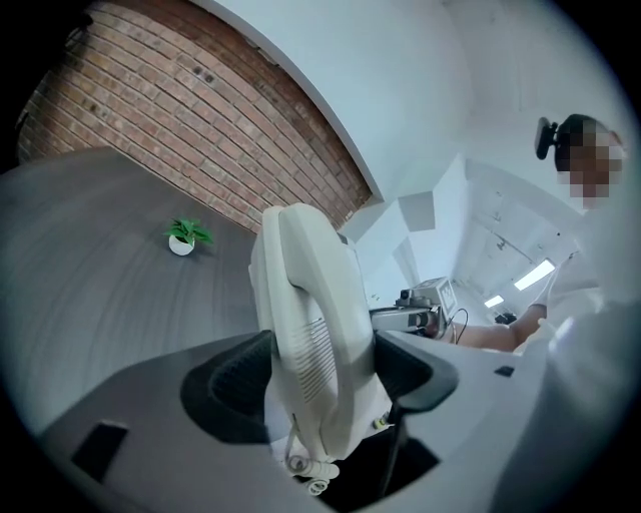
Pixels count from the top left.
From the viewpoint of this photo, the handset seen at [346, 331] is 69 mm away.
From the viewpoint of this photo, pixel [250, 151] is 549 mm away.
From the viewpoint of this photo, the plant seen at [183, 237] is 272 mm away.
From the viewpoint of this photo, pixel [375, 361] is 76 mm away.
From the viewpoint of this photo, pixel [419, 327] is 203 mm away.
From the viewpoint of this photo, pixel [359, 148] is 619 mm away.
